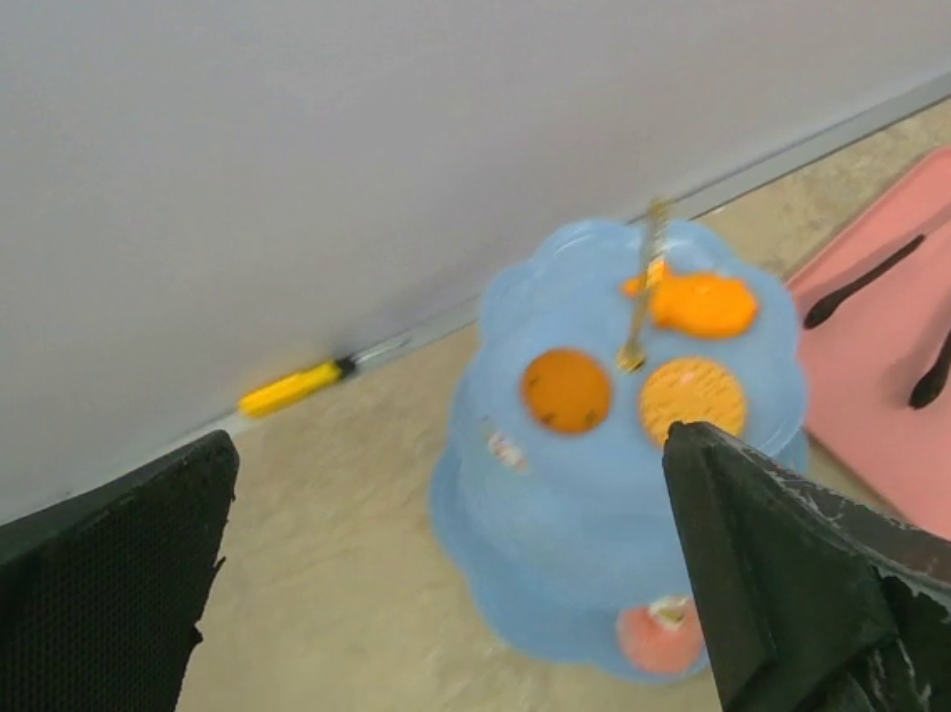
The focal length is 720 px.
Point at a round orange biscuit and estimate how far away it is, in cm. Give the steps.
Pixel: (692, 393)
Endpoints: (638, 407), (742, 391)
Span in the image = √((742 - 638)² + (407 - 391)²) = 105 px
Real span ≈ 4.6 cm
Depth = focal length · real span / span in the image = 720 · 4.6 / 105 = 31.5 cm
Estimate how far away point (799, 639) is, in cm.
9.3
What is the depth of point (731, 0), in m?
0.477
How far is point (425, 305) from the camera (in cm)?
59.8
